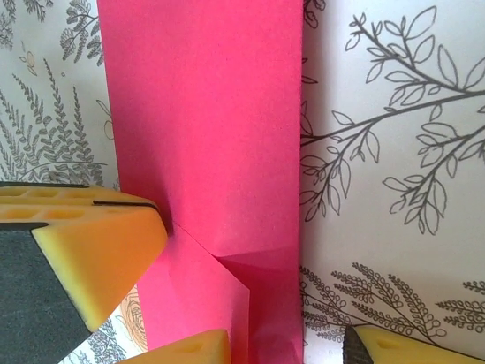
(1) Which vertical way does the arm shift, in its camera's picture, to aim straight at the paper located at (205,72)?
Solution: The gripper should go up.
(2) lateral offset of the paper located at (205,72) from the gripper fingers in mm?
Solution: 24 mm left, approximately.
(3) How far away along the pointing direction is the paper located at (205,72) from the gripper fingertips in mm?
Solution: 37 mm ahead.
